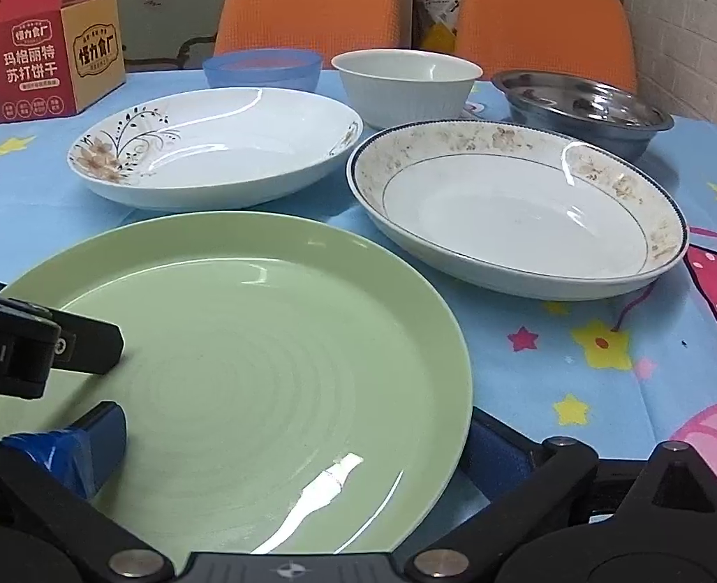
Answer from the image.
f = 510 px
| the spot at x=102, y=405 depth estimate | 0.137 metres |
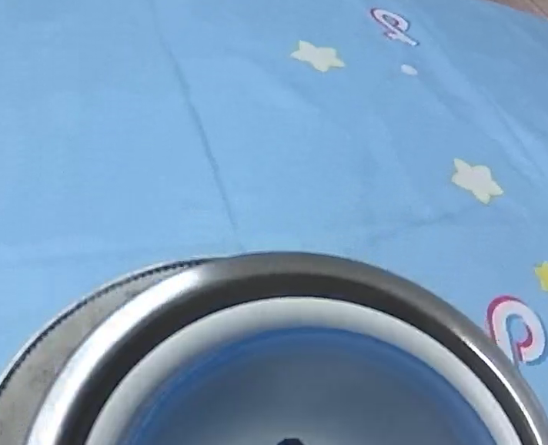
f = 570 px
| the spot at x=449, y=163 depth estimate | 0.358 metres |
